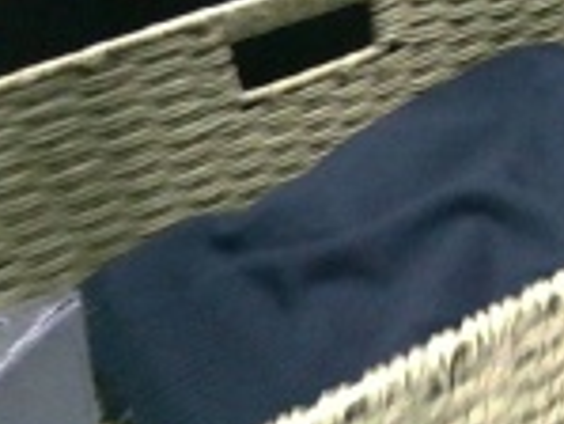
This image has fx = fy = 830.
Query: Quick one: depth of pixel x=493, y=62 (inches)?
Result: From the lens, pixel x=493, y=62 is about 17.9 inches away.
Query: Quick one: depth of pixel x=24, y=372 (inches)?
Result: From the lens, pixel x=24, y=372 is about 3.3 inches away.
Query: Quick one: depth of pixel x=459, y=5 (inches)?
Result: From the lens, pixel x=459, y=5 is about 17.5 inches away.
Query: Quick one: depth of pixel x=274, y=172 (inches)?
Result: From the lens, pixel x=274, y=172 is about 17.4 inches away.
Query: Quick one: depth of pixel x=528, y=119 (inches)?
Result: From the lens, pixel x=528, y=119 is about 16.2 inches away.
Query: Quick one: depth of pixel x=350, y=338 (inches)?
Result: From the lens, pixel x=350, y=338 is about 13.1 inches away.
